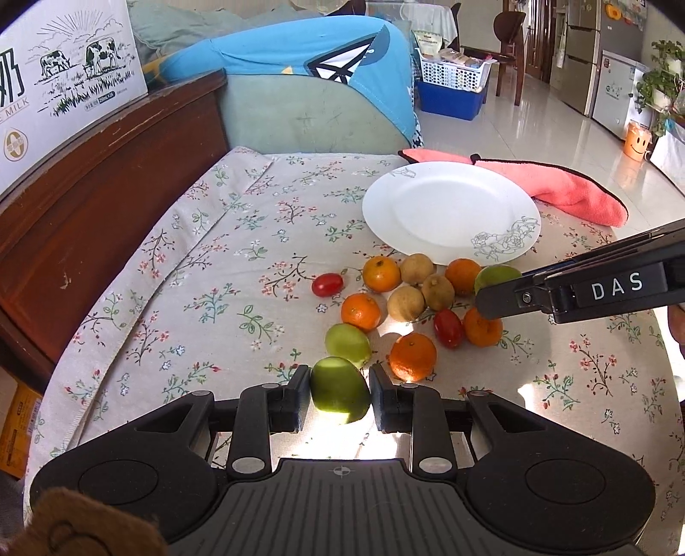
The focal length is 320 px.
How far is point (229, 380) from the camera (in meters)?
0.226

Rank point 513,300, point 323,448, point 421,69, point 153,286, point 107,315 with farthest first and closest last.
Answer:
point 421,69 > point 153,286 > point 107,315 > point 323,448 > point 513,300

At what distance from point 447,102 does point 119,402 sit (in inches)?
76.74

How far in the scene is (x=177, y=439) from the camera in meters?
0.065

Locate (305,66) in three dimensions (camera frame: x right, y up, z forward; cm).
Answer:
(-5.8, 34.6, 38.9)

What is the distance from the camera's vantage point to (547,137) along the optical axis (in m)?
1.430

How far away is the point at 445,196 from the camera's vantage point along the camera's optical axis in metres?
0.364

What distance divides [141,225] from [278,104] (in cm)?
29.4

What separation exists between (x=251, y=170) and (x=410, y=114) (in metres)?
0.266

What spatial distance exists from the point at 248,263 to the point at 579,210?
42.6 centimetres

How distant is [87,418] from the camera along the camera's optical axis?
0.658 ft

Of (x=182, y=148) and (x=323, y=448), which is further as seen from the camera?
(x=182, y=148)

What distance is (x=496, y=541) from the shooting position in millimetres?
37

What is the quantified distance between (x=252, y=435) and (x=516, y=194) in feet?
1.276

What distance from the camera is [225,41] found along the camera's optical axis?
1.215 ft

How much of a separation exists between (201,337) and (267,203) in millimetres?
212

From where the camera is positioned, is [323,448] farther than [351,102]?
No

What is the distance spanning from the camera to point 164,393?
0.220 m

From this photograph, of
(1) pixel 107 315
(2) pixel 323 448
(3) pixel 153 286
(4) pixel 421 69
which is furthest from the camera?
(4) pixel 421 69

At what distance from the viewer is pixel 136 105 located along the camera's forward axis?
268 millimetres

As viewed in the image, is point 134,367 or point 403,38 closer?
point 134,367

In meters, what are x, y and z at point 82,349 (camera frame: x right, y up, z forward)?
(-0.233, -0.048, 0.213)

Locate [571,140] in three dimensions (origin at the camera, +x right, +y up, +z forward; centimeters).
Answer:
(143.2, 97.2, 144.9)
